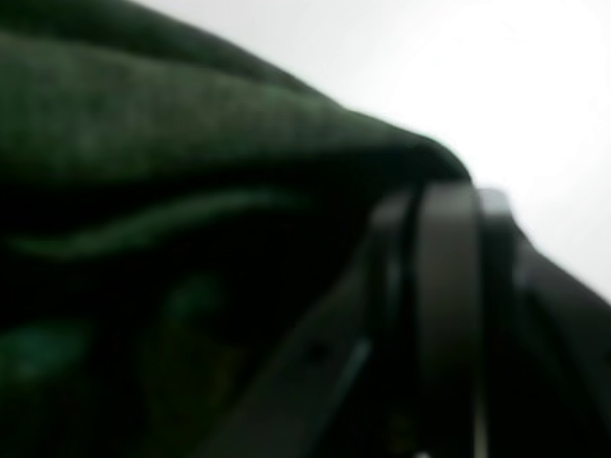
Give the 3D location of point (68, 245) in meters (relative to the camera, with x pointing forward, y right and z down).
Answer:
(0.125, -0.035, 0.003)

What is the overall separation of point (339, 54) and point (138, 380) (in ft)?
0.253

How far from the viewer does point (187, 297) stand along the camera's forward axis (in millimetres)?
130

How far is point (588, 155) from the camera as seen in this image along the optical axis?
18.8 centimetres

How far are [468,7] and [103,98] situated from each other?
0.307 ft

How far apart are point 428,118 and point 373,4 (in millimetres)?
27

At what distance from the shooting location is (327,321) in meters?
0.090

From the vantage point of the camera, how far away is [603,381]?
0.073 metres

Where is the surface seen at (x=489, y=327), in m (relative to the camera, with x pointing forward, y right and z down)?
(0.093, 0.024, 0.013)

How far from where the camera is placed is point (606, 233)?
0.185 metres

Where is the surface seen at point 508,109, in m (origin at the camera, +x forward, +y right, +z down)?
(0.178, 0.050, -0.029)

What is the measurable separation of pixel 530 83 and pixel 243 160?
90mm

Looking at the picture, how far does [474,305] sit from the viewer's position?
0.307 ft

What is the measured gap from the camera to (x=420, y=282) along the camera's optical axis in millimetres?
95

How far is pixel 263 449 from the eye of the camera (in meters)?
0.071

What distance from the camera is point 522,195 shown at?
0.174 meters
